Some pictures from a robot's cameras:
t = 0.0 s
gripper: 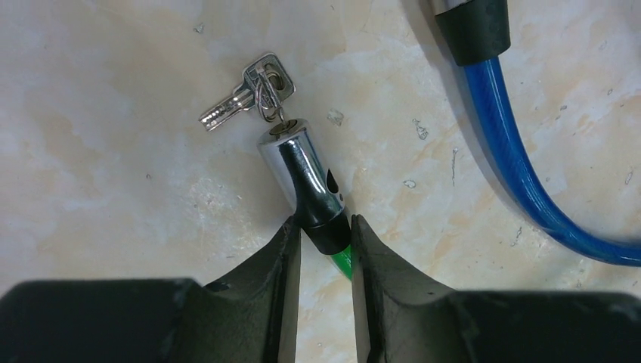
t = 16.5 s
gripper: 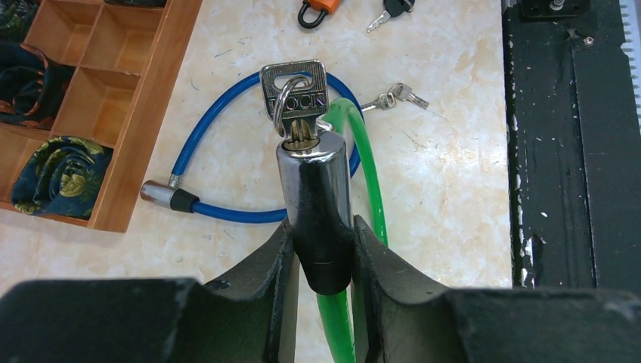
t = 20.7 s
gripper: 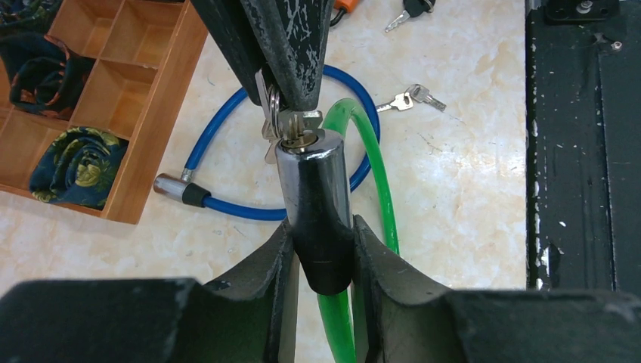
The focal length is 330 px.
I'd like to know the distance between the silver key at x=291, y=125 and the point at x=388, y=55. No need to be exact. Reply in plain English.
The Euclidean distance from the silver key at x=291, y=125 to the point at x=388, y=55 measures 0.32 meters.
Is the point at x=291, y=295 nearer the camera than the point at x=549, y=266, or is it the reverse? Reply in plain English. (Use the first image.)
The nearer to the camera, of the point at x=291, y=295 and the point at x=549, y=266, is the point at x=291, y=295.
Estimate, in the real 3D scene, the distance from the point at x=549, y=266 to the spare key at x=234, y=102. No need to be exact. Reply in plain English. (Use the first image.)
Between the point at x=549, y=266 and the spare key at x=234, y=102, the distance is 0.19 meters.
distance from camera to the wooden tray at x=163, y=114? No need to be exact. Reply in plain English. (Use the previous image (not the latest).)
The wooden tray at x=163, y=114 sits 0.39 meters from the camera.
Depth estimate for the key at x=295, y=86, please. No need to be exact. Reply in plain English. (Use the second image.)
From the lens, the key at x=295, y=86 is about 0.09 meters away.
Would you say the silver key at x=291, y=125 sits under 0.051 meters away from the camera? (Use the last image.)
no
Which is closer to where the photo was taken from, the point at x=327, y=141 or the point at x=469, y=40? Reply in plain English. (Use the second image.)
Weighing the point at x=327, y=141 against the point at x=469, y=40 for camera distance, the nearer is the point at x=327, y=141.
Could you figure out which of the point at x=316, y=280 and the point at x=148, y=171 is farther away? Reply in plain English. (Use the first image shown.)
Depth comparison of the point at x=316, y=280 and the point at x=148, y=171: the farther is the point at x=316, y=280.
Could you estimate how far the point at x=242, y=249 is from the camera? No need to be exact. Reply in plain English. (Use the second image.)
The point at x=242, y=249 has a depth from the camera of 0.35 meters.
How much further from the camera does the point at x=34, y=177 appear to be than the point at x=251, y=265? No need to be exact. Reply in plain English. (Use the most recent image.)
The point at x=34, y=177 is more remote from the camera than the point at x=251, y=265 by 0.24 meters.
